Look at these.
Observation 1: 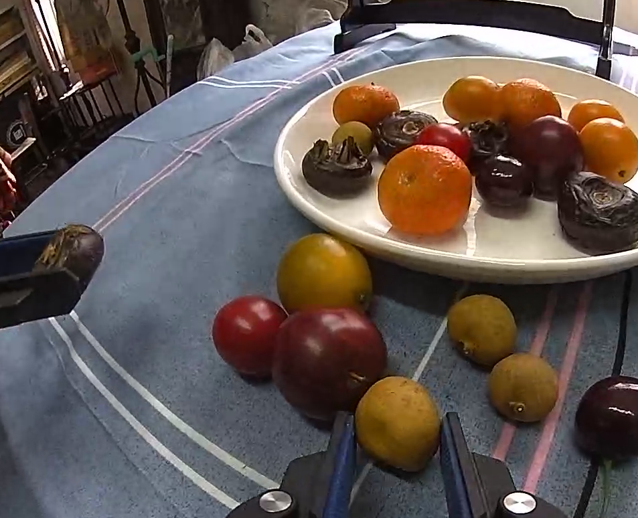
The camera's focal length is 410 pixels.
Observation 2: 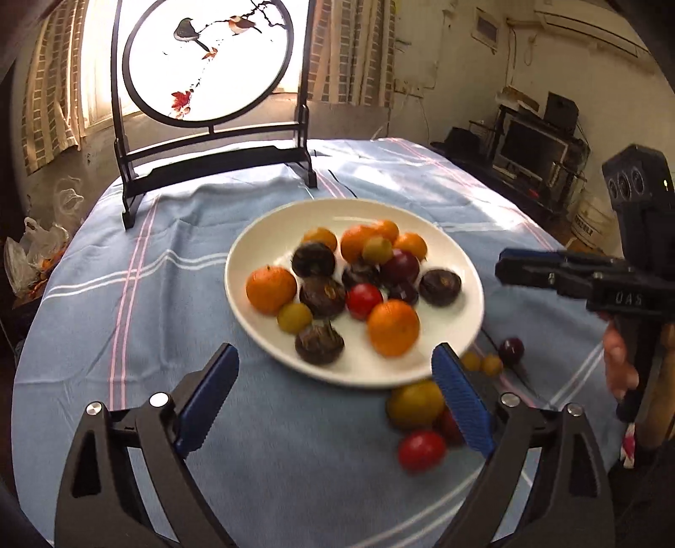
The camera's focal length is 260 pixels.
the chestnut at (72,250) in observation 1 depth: 147 millimetres
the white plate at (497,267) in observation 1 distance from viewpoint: 129 millimetres
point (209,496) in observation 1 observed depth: 127 millimetres
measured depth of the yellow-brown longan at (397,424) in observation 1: 107 millimetres
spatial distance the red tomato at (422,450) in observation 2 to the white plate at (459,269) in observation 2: 199 millimetres
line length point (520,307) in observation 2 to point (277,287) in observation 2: 281 millimetres
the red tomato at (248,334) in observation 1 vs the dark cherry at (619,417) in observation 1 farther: The red tomato
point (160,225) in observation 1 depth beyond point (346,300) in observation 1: 120 millimetres
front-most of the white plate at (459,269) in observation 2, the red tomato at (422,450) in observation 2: The red tomato
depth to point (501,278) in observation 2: 141 millimetres
